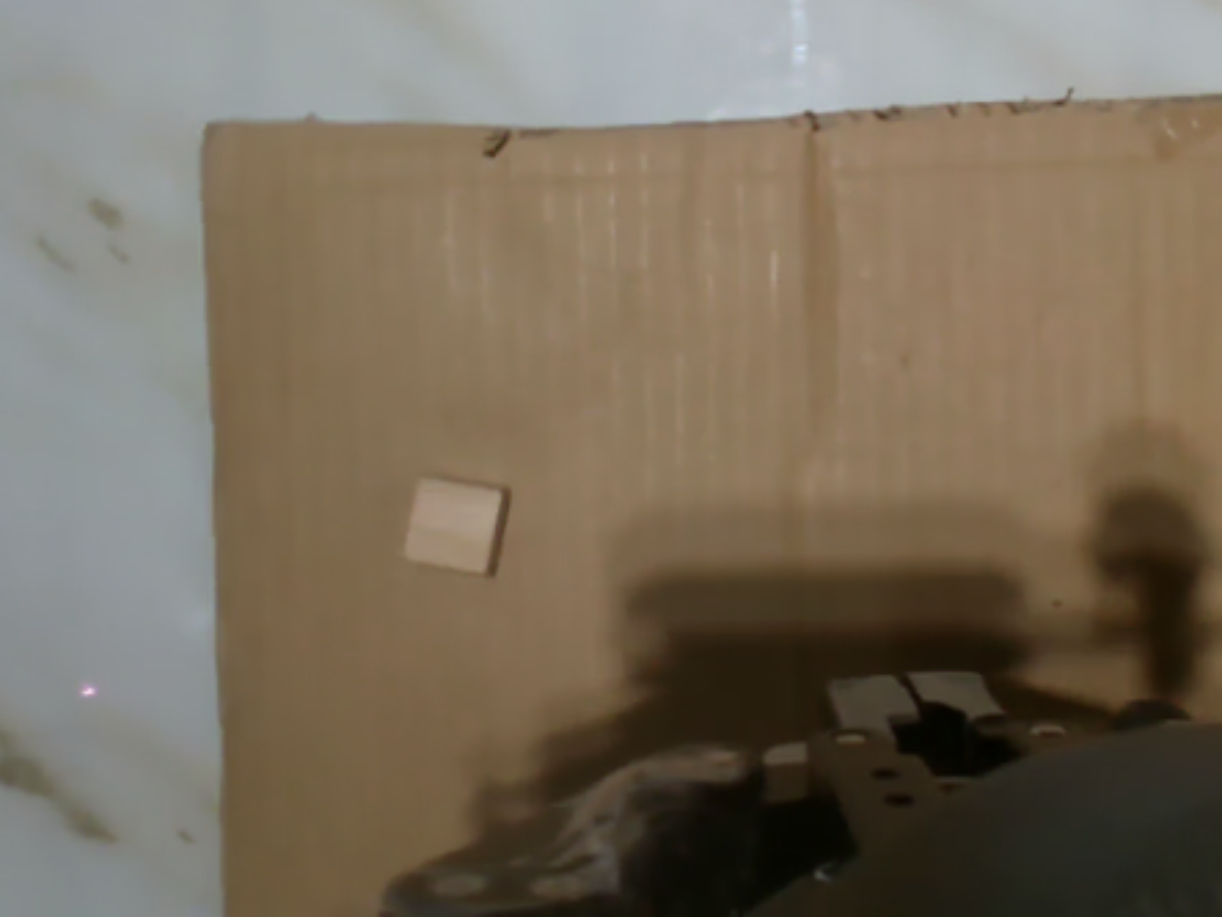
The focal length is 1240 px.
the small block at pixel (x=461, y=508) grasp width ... 2.2cm
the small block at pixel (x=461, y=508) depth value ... 30.4cm
